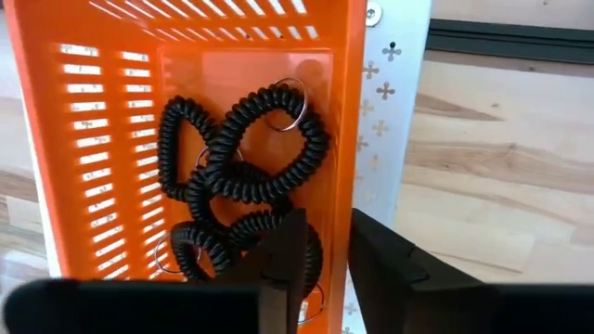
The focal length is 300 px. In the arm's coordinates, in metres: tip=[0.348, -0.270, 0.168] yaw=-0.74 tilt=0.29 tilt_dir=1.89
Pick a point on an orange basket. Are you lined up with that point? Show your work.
Orange basket: at (114, 55)
Spot straight below the gripper: (339, 188)
Error right in the image ~ -0.107 m
Error up in the image ~ 0.064 m
Image right, in the arm's axes = (cos(yaw), sin(yaw)) = (cos(-0.74), sin(-0.74)) = (0.738, -0.674)
Image up, in the arm's axes = (-sin(yaw), cos(yaw)) = (0.674, 0.738)
Move = error right * image right + error up * image up = -0.107 * (0.738, -0.674) + 0.064 * (0.674, 0.738) = (-0.036, 0.119) m
Goal = tip + move = (0.348, -0.270) + (-0.036, 0.119) = (0.312, -0.151) m
Length of the move = sqrt((-0.036)**2 + 0.119**2) = 0.124 m
Lined up (within 0.02 m)? 0.124 >= 0.02, so no
